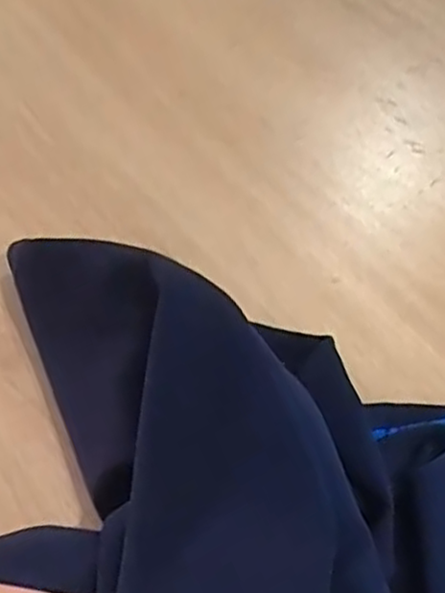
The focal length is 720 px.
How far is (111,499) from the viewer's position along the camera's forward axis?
13.06 inches

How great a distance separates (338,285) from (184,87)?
184 millimetres

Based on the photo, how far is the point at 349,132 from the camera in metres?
0.479

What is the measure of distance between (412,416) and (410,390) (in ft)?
0.051

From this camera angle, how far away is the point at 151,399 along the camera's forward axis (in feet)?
1.115

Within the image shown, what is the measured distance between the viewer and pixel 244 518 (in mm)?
305

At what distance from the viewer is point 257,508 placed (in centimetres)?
30.8

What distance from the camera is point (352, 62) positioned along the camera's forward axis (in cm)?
51.6

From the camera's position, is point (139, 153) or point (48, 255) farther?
point (139, 153)

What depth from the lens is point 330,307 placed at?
1.387 ft

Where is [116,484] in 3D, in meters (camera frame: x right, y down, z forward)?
(-0.049, 0.086, 0.334)

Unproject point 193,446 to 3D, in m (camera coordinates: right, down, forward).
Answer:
(-0.013, 0.068, 0.330)

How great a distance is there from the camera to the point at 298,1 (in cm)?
55.2

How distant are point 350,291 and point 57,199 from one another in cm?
18.8

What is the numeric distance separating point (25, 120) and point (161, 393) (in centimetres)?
23.7

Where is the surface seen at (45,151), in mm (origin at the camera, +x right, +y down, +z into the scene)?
(-114, -93, 465)

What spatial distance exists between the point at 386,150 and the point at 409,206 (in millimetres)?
44

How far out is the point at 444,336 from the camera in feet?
1.339

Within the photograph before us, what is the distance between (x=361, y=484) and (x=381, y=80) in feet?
0.960

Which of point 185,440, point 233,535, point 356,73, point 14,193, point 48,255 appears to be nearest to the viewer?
point 233,535

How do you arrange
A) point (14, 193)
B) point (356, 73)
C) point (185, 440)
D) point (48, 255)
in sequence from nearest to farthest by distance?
point (185, 440)
point (48, 255)
point (14, 193)
point (356, 73)

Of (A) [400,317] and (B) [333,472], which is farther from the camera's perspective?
(A) [400,317]

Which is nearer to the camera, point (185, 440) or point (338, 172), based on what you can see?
point (185, 440)
